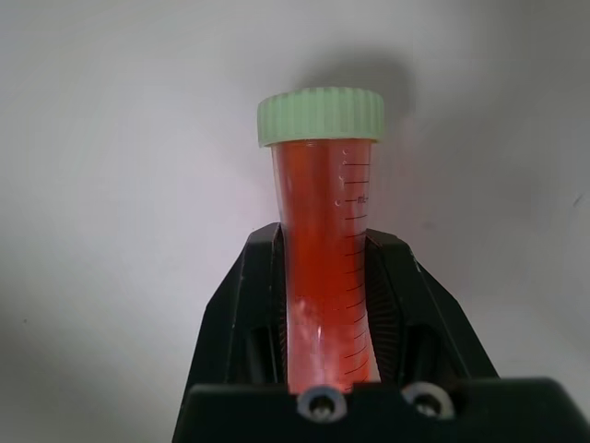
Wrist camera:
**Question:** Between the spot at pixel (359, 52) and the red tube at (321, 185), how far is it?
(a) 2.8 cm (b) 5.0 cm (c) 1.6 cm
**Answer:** (b)

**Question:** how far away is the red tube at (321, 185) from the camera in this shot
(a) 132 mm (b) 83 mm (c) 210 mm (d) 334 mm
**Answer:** (b)

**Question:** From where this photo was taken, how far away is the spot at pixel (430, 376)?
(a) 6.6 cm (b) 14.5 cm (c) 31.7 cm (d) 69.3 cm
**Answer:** (a)

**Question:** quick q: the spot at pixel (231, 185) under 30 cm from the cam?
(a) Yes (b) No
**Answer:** (a)

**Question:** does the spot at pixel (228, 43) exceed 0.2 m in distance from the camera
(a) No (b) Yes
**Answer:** (a)

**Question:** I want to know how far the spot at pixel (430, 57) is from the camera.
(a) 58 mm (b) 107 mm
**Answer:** (b)

